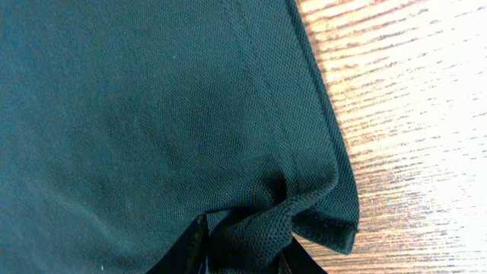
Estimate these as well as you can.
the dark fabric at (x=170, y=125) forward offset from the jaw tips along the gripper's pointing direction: 26 mm
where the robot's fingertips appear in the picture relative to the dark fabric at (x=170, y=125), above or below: Below
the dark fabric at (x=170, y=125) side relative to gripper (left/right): Left
